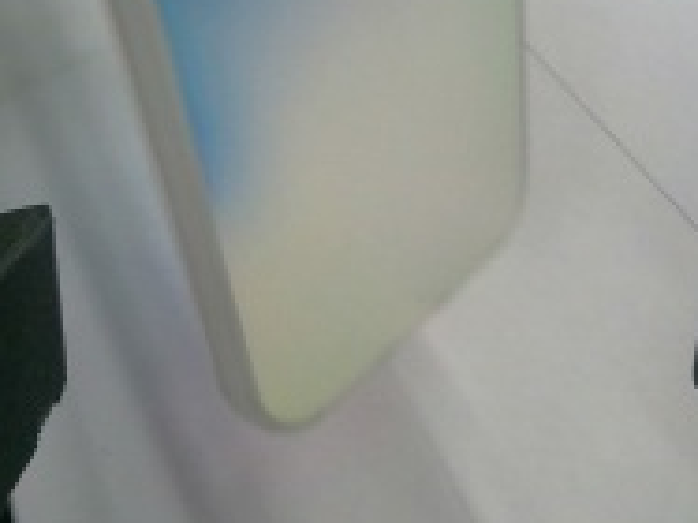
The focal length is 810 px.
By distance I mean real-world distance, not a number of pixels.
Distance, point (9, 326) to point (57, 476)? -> Approx. 170 mm.
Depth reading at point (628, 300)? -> Approx. 220 mm.
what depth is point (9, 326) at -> Approx. 72 mm.
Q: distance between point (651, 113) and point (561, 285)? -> Approx. 65 mm.
